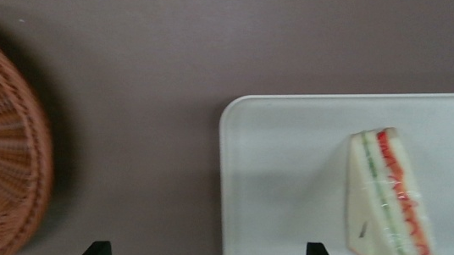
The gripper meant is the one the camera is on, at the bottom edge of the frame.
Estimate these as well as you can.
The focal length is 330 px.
**Depth reading at the cream tray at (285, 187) in cm?**
~37.8 cm

**How far laterally do the gripper fingers have to travel to be aligned with the reddish-brown wicker basket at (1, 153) in cm?**
left 24.5 cm

**How much left-right adjustment before the fingers are lined up with the sandwich in cm?**
right 15.7 cm

**Which way must you shift to be aligned with the cream tray: left or right?**
right

**How far in front of the tool tip does the sandwich sit along the tool axis, ignoring sideways offset in cm?**
~14.3 cm

